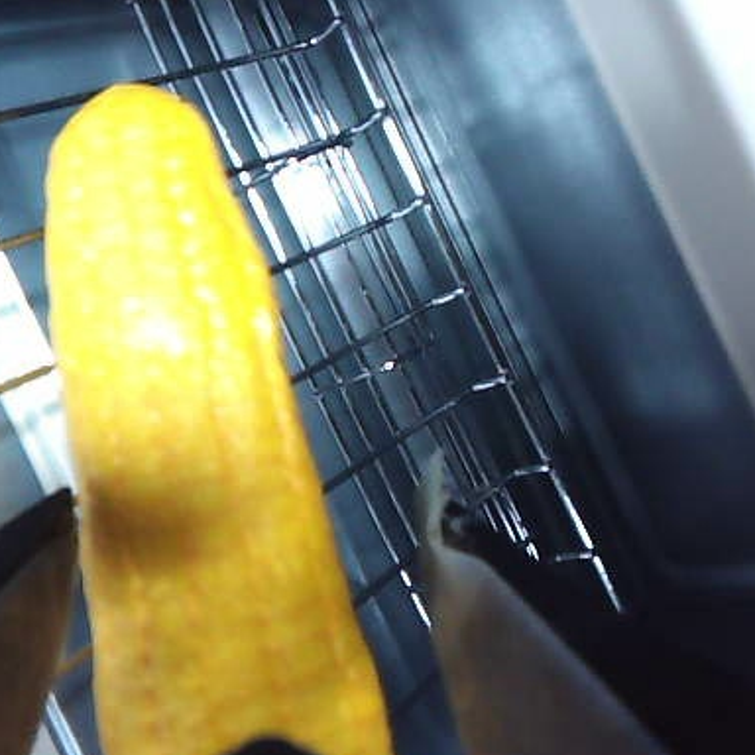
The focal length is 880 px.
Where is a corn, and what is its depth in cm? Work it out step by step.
Position in the image: (191, 463)
Opposite edges: (170, 93), (248, 741)
Apparent size = sqrt((248 - 170)**2 + (741 - 93)**2) = 653 px
Real size ~ 9.8 cm
Distance from the camera = focal length * real size / apparent size = 880 * 9.8 / 653 = 13.2 cm
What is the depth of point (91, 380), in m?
0.130
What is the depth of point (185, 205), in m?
0.134
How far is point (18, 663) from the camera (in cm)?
10.4
